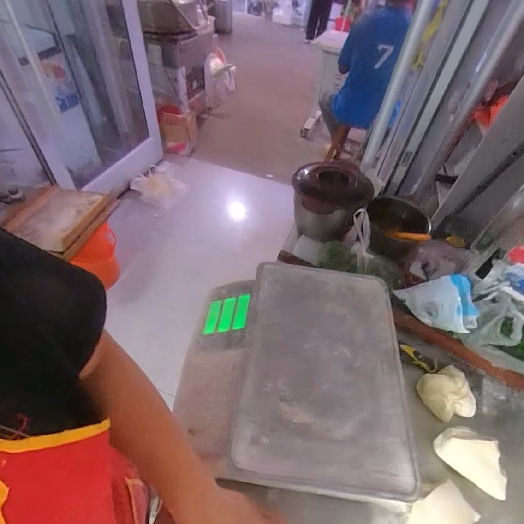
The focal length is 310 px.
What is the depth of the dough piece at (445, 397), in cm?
53.9
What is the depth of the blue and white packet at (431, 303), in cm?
58.9
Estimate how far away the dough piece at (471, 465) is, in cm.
48.0
